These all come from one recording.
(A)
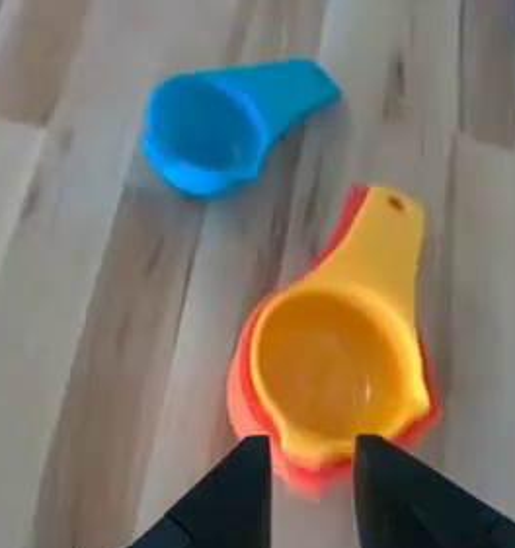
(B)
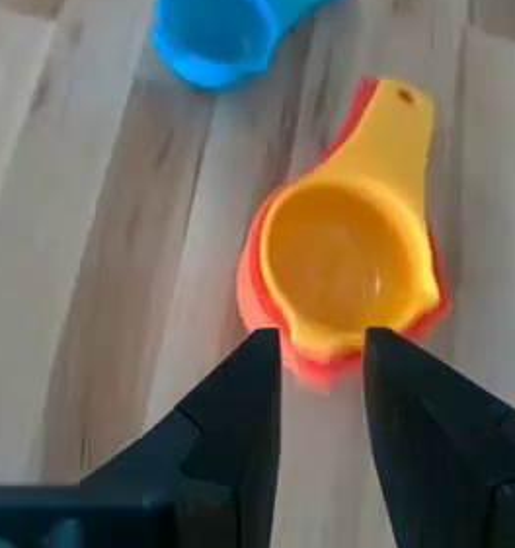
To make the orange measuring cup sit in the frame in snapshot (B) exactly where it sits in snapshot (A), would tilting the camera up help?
Yes

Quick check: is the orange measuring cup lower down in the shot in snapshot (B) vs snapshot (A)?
No

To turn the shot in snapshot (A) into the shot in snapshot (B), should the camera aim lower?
Yes

